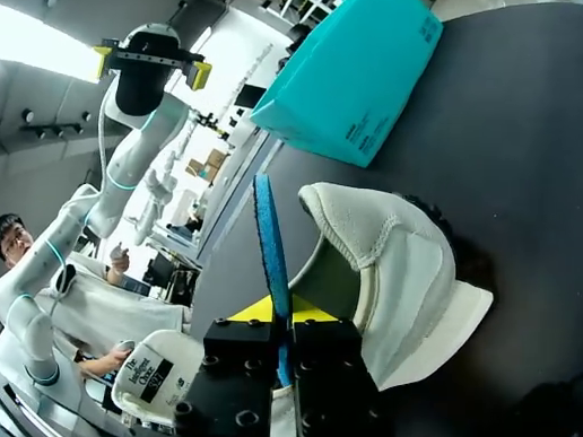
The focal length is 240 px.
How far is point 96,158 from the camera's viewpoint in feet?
12.11

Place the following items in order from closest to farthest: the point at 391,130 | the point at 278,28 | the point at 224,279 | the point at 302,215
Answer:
the point at 391,130 < the point at 302,215 < the point at 224,279 < the point at 278,28

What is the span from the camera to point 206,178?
424.2 cm

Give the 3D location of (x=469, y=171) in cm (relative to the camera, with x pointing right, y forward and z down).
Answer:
(14.7, 15.3, -3.7)

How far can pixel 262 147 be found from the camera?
1124mm

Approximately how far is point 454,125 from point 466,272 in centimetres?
14.4

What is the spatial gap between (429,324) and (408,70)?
30.2 centimetres

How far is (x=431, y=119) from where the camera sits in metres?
0.21

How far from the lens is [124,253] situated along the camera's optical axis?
2.524 feet

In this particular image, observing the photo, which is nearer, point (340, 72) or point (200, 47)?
point (340, 72)

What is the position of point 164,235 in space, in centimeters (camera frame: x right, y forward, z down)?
(-115.4, 194.3, 16.3)

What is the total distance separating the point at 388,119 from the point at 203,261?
121.6 cm

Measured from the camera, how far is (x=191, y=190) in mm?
4351

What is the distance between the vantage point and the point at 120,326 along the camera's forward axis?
0.67 m

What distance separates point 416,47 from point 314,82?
179 millimetres

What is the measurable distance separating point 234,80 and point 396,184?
181.31 inches

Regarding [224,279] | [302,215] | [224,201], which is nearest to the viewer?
[302,215]

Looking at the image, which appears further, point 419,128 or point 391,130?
point 391,130

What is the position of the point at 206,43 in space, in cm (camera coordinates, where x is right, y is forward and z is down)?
(-164.6, 348.4, -340.3)

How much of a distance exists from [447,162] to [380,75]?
0.472 feet

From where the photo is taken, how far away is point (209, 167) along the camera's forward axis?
13.814ft

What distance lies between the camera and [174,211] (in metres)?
4.38

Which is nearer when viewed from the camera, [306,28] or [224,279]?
[224,279]
